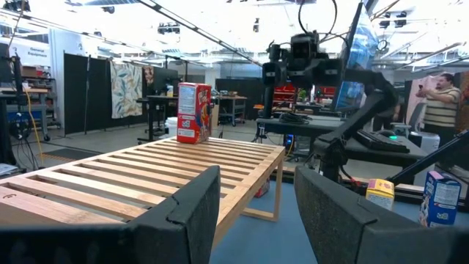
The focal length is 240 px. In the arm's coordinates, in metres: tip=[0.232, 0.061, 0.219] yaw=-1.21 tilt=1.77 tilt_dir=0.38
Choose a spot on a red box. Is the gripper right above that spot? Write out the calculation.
Red box: at (194, 92)
Going straight down, the gripper lands: below the image
Error right in the image ≈ -0.097 m
Error up in the image ≈ 0.357 m
Image right, in the arm's axes = (cos(yaw), sin(yaw)) = (cos(-1.21), sin(-1.21)) = (0.353, -0.936)
Image up, in the arm's axes = (-sin(yaw), cos(yaw)) = (0.936, 0.353)
Move = error right * image right + error up * image up = -0.097 * (0.353, -0.936) + 0.357 * (0.936, 0.353) = (0.300, 0.217) m
Target = tip + move = (0.232, 0.061) + (0.300, 0.217) = (0.532, 0.278) m
Length of the move = sqrt(0.300^2 + 0.217^2) = 0.370 m
Lined up (within 0.02 m)? 0.370 >= 0.02, so no
